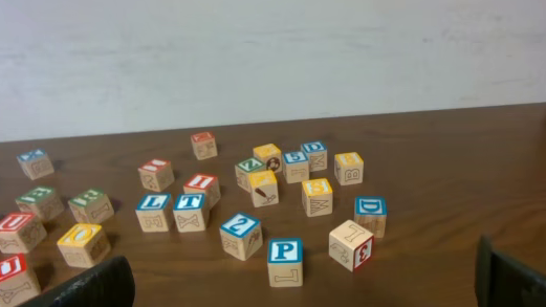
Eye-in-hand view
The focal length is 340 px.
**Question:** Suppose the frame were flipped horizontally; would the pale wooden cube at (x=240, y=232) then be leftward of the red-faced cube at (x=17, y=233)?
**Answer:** Yes.

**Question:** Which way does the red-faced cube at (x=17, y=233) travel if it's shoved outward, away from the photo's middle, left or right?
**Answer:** Left.

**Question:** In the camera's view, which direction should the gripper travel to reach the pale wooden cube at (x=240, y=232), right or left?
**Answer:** Left.

